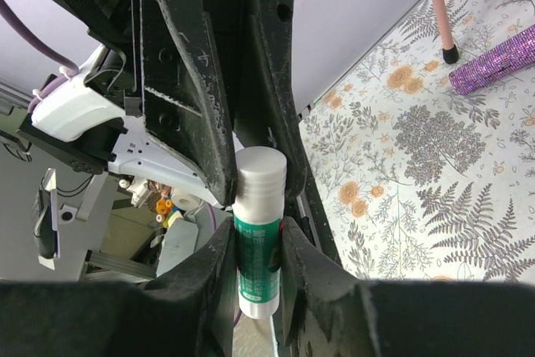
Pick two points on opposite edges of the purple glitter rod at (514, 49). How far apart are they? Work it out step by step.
Real span ≈ 3.9 cm
Edges: (509, 38), (524, 67)
Span in pixels = √((524 − 509)² + (67 − 38)²) = 33 px
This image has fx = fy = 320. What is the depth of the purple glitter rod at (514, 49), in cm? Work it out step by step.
Depth = focal length × real span / span in pixels = 320 × 3.9 / 33 = 37.8 cm
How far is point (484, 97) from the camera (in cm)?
42.1
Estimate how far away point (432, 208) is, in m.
0.42
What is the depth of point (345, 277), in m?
0.08
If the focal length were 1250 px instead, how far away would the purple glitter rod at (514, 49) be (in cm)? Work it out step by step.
Depth = focal length × real span / span in pixels = 1250 × 3.9 / 33 = 147.7 cm
